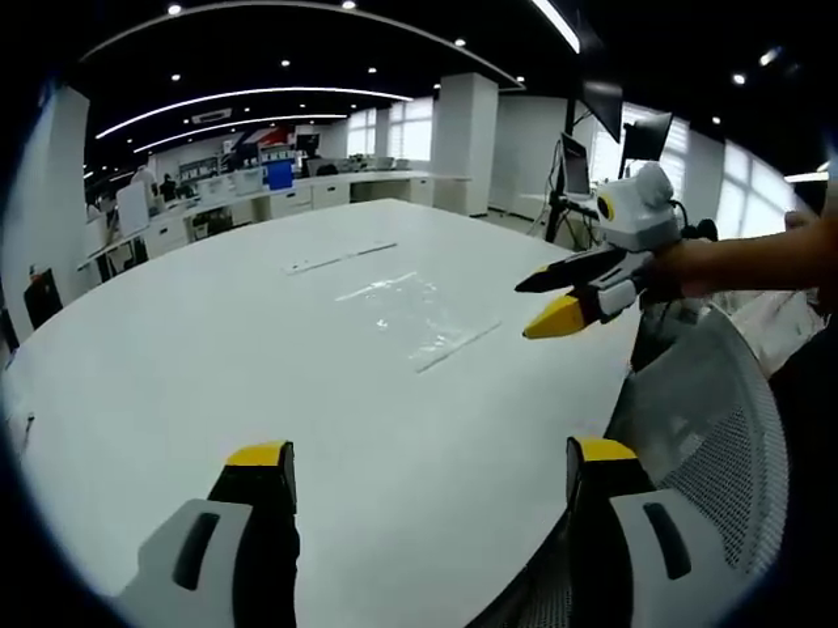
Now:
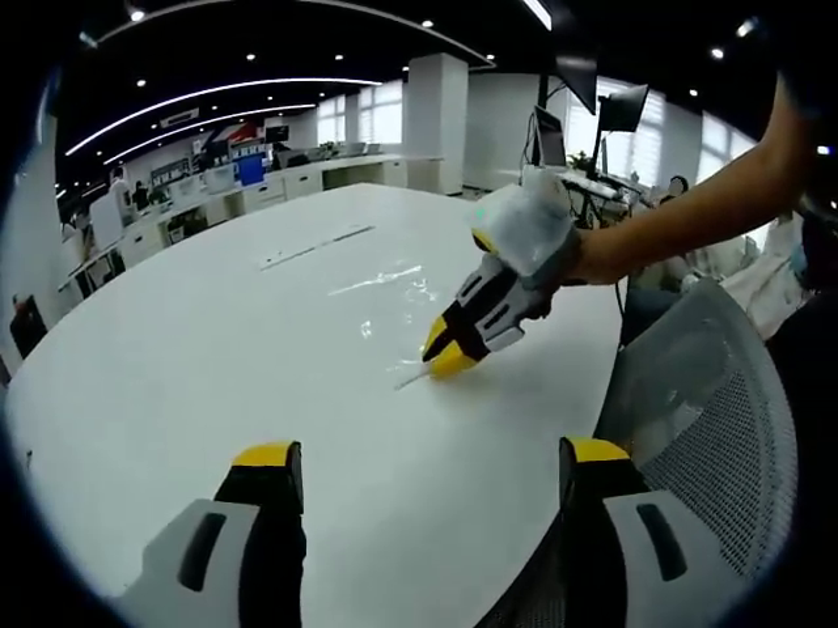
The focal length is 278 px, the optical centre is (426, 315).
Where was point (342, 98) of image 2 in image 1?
[373, 111]
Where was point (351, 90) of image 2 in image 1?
[383, 104]
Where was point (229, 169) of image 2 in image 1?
[258, 172]
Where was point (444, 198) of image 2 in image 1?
[469, 219]
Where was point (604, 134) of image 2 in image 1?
[628, 162]
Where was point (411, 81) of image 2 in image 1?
[442, 99]
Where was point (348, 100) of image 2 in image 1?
[380, 113]
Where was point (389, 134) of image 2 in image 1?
[418, 150]
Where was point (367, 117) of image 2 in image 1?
[397, 131]
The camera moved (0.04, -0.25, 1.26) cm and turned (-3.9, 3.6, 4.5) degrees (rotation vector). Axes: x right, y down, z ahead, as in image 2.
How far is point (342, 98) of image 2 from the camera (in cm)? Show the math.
Match in image 1: (373, 111)
Lens distortion: too large to triangulate
Depth ≈ 464.0 cm
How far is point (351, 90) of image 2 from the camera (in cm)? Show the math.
Match in image 1: (383, 104)
Lens distortion: too large to triangulate
Depth ≈ 443.6 cm
